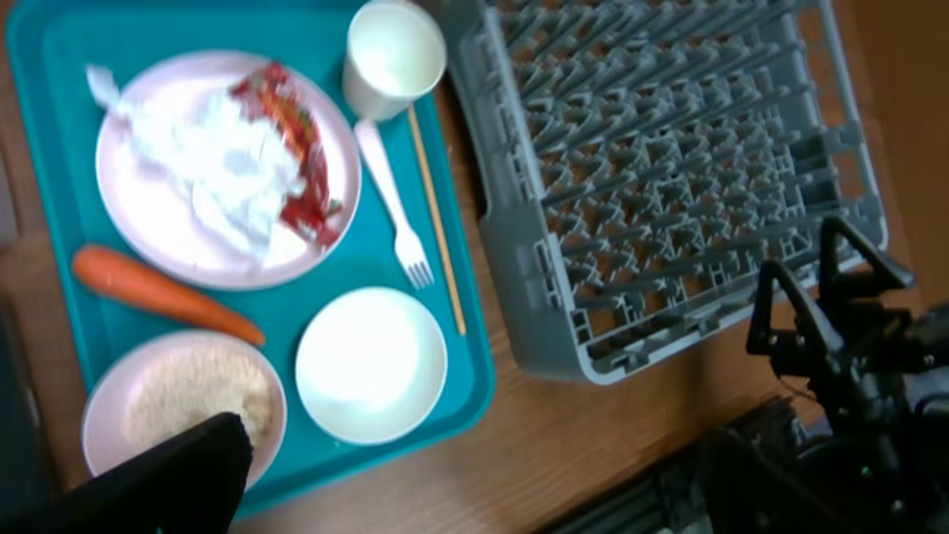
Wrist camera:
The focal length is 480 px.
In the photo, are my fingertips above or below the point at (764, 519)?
Above

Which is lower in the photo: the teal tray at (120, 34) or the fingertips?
The fingertips

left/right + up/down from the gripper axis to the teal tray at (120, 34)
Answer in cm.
27.1 centimeters to the left, then 7.3 centimeters up

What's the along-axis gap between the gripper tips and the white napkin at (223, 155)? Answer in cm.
Around 27.7 centimeters

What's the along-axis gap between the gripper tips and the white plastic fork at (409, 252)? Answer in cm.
Around 33.0 centimeters

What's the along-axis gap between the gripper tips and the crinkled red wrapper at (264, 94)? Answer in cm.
Around 30.2 centimeters

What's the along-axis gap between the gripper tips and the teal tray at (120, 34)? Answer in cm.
Around 33.5 centimeters

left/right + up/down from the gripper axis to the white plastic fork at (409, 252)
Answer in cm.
6.0 centimeters to the left, then 10.8 centimeters down

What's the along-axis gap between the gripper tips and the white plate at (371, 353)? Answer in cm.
Around 27.5 centimeters

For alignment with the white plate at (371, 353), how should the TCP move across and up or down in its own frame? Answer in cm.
9.1 centimeters to the left, then 17.9 centimeters down

